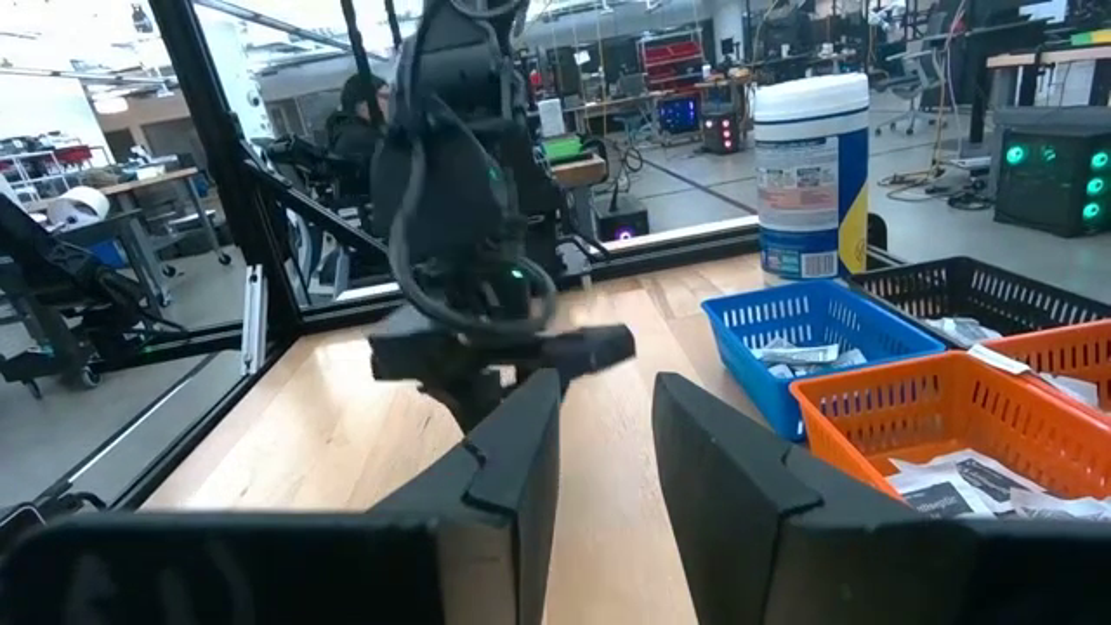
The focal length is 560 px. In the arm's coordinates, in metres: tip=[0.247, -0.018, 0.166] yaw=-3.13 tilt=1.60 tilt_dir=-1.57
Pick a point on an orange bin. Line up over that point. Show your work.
Orange bin: pixel (927, 407)
Where the gripper would land: below the image
Gap right in the image: about 0.207 m
Gap up in the image: about 0.227 m
Image right, in the arm's axes = (cos(yaw), sin(yaw)) = (cos(-3.13), sin(-3.13)) = (-1.000, -0.012)
Image up, in the arm's axes = (-sin(yaw), cos(yaw)) = (0.012, -1.000)
Move = gap right * image right + gap up * image up = 0.207 * (-1.000, -0.012) + 0.227 * (0.012, -1.000) = (-0.204, -0.229) m
New position = tip + move = (0.247, -0.018) + (-0.204, -0.229) = (0.043, -0.247) m
Length of the move = sqrt((-0.204)^2 + (-0.229)^2) = 0.307 m
Already lined up (within 0.02 m)? 0.307 >= 0.02, so no
